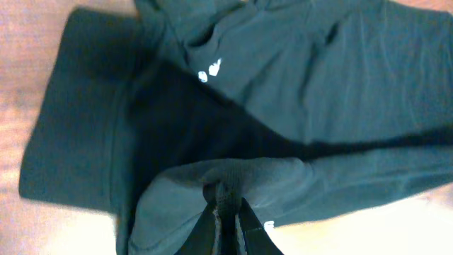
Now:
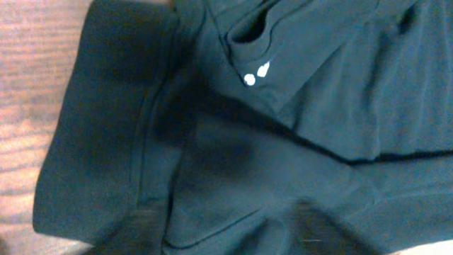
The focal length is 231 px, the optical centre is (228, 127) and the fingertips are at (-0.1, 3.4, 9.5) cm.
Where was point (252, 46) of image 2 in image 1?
[203, 48]
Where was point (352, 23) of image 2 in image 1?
[287, 34]
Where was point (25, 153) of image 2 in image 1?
[10, 134]
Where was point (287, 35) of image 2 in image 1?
[233, 41]
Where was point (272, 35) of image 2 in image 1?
[220, 42]
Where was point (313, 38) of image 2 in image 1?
[255, 45]
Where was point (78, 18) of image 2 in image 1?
[59, 23]
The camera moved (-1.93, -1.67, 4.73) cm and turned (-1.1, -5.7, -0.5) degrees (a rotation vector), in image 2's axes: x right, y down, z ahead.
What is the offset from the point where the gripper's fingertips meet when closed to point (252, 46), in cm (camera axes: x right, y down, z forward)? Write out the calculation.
In image 1: (203, 48)
Lens distortion: small
With the camera's turn undone = (203, 48) rotated by (1.1, 5.7, 0.5) degrees = (227, 43)
Disparity in x = 227 - 252 = -25 px
Pixels from centre = 227 - 228 = -1 px
Depth = (focal length * move right - pixels from centre * move ahead) / disparity = (231 * (-1.93) - (-1) * 4.73) / (-25) = (-445.83 - (-4.73)) / (-25) = -441.1 / (-25) = 17.6 cm
Right of the camera = (x - centre x) * depth / focal length = (252 - 228) * 17.6 / 231 = 1.8 cm
Down from the camera = (y - centre y) * depth / focal length = (46 - 127) * 17.6 / 231 = -6.2 cm
From the fingertips = (right, down, depth) - fingertips = (1.8, -6.2, 17.6) - (-0.1, 3.4, 9.5) = (1.9, -9.6, 8.1) cm
Between the fingers? no
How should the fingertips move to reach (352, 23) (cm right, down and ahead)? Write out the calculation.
In image 1: (287, 34)
Lens distortion: small
With the camera's turn undone = (287, 34) rotated by (1.1, 5.7, 0.5) degrees = (314, 26)
Disparity in x = 314 - 352 = -38 px
Pixels from centre = 314 - 228 = 86 px
Depth = (focal length * move right - pixels from centre * move ahead) / disparity = (231 * (-1.93) - 86 * 4.73) / (-38) = (-445.83 - 406.78) / (-38) = -852.61 / (-38) = 22.4 cm
Right of the camera: about 12.3 cm
Down from the camera: about -10.3 cm
From the fingertips = (right, down, depth) - fingertips = (12.3, -10.3, 22.4) - (-0.1, 3.4, 9.5) = (12.4, -13.7, 12.9) cm
Between the fingers? no
